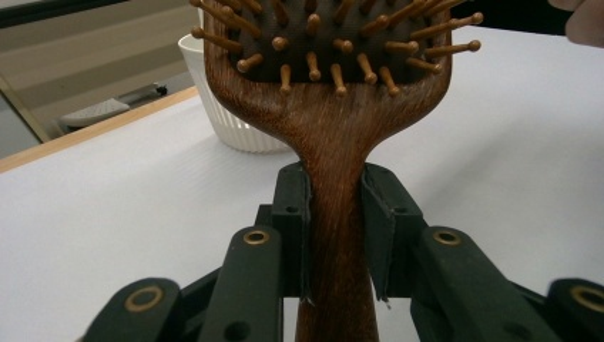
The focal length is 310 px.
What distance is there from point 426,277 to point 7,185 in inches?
16.17

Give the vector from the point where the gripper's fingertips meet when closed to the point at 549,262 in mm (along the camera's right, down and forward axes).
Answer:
(132, 45, 63)

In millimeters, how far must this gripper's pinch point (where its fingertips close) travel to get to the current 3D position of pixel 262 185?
156

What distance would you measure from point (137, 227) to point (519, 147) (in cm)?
32.1

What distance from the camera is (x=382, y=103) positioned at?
3.34 inches

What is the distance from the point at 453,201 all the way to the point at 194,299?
0.205 m

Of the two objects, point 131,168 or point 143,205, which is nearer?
point 143,205

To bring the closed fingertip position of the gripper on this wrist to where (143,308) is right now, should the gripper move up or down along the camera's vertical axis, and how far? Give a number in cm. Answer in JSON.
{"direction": "down", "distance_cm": 1.7}

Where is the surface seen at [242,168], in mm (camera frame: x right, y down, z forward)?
(-55, -2, 286)

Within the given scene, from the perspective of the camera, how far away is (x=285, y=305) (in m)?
0.176

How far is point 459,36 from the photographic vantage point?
1.577ft

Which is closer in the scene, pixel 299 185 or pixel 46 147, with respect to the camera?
pixel 299 185

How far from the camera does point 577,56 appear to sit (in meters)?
0.377

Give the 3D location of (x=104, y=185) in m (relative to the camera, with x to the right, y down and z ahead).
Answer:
(-0.189, 0.014, 0.293)

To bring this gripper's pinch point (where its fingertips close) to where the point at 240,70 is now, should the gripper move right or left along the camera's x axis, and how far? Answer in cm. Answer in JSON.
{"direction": "left", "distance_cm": 2.6}

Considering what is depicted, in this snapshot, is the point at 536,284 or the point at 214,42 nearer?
the point at 214,42

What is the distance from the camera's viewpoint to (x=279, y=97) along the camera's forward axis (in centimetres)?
8.4

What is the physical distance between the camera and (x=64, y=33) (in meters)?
1.090

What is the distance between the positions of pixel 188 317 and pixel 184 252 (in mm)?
169

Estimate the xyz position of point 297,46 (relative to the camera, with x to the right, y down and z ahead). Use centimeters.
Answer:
(-0.1, -3.3, 8.1)

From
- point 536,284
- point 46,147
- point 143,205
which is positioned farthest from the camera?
point 46,147

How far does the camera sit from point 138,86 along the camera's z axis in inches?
52.36

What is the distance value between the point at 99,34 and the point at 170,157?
1166 millimetres

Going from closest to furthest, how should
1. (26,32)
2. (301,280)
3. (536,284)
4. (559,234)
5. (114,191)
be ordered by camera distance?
1. (301,280)
2. (536,284)
3. (559,234)
4. (114,191)
5. (26,32)

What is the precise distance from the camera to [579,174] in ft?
0.741

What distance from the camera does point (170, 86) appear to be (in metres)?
1.855

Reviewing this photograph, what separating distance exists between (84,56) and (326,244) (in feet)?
4.690
